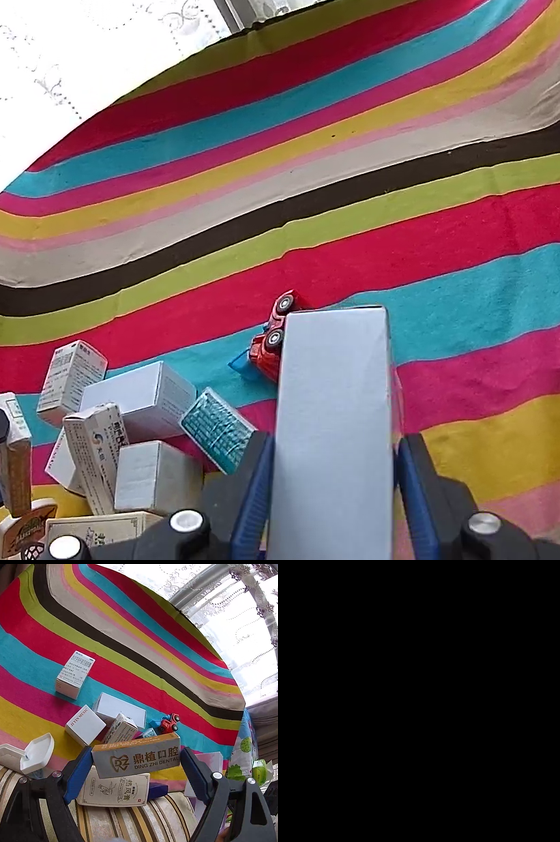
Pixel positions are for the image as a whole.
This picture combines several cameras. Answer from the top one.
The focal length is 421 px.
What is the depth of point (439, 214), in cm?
30.7
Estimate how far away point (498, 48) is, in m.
0.371
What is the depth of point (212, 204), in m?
0.441
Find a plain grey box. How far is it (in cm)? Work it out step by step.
Position in the image: (331, 387)
Endpoints: (275, 444), (393, 447)
Span in pixels = sqrt((393 - 275)^2 + (447 - 444)^2) = 118 px
Real span ≈ 3.3 cm
Depth = focal length * real span / span in pixels = 421 * 3.3 / 118 = 11.8 cm
